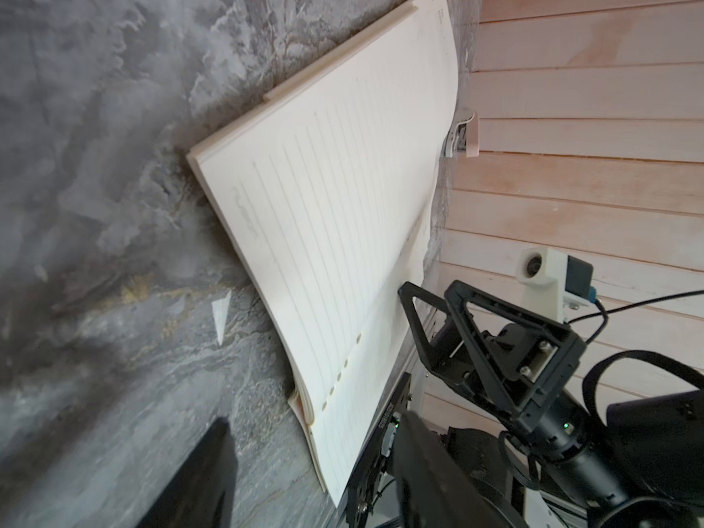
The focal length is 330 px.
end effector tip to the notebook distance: 3.8 inches
